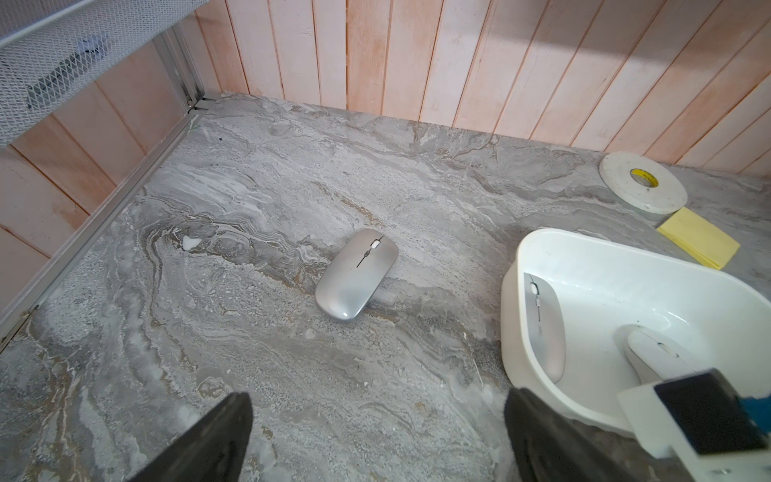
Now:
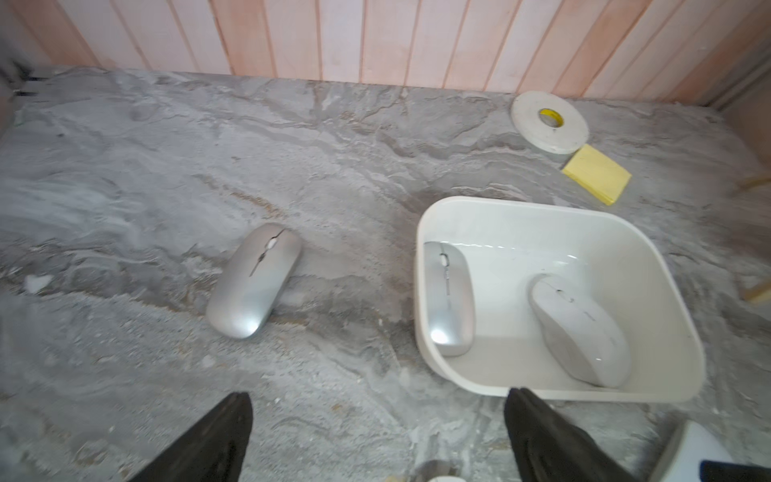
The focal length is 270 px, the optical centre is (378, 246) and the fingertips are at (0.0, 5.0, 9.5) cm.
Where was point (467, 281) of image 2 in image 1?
[558, 314]
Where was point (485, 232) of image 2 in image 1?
[578, 271]
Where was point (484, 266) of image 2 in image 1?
[572, 304]
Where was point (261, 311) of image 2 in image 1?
[362, 301]
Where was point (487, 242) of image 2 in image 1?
[577, 281]
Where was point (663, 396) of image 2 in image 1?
out of view
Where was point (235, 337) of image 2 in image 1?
[337, 318]
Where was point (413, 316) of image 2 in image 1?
[499, 337]
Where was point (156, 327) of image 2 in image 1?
[271, 296]
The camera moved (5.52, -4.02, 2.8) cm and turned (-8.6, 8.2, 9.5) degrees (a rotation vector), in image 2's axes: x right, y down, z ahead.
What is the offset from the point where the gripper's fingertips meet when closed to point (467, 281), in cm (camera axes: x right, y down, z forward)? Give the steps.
Match in image 1: (558, 314)
Lens distortion: small
Corrected for the turn = (558, 314) rotated by (8.6, -8.2, -9.5) degrees = (509, 244)
Disparity in x = 509 − 467 = 42 px
Pixels from centre = 509 − 378 = 131 px
Depth = (focal length × move right − pixels from centre × move ahead) ÷ disparity = (270 × 5.52 − 131 × 2.8) ÷ 42 = (1490.4 − 366.8) ÷ 42 = 1123.6 ÷ 42 = 26.8 cm
Right of the camera ≈ 8.8 cm
Down from the camera ≈ 3.2 cm
Offset = (right, down, depth) − fingertips = (8.8, 3.2, 26.8) − (0.0, 5.0, 9.5) = (8.8, -1.8, 17.3) cm
If I closed now, would that point be between the fingertips? no
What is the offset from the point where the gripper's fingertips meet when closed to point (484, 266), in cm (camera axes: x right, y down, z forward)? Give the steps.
Match in image 1: (572, 304)
Lens distortion: small
Corrected for the turn = (572, 304) rotated by (8.6, -8.2, -9.5) degrees = (520, 233)
Disparity in x = 520 − 484 = 36 px
Pixels from centre = 520 − 378 = 142 px
Depth = (focal length × move right − pixels from centre × move ahead) ÷ disparity = (270 × 5.52 − 142 × 2.8) ÷ 36 = (1490.4 − 397.6) ÷ 36 = 1092.8 ÷ 36 = 30.4 cm
Right of the camera ≈ 11.8 cm
Down from the camera ≈ 2.1 cm
Offset = (right, down, depth) − fingertips = (11.8, 2.1, 30.4) − (0.0, 5.0, 9.5) = (11.8, -2.9, 20.9) cm
If I closed now, would that point be between the fingertips? no
